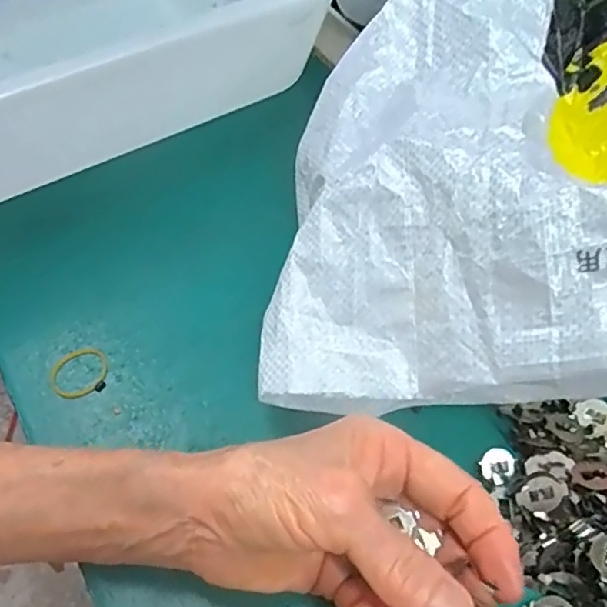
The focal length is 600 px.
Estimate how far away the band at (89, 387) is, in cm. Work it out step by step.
Endpoints: (49, 372), (108, 372)
Real span ≈ 3.1 cm
Span in the image = 108 − 49 = 59 px
Distance from the camera = focal length × real span / span in the image = 600 × 3.1 / 59 = 31.5 cm
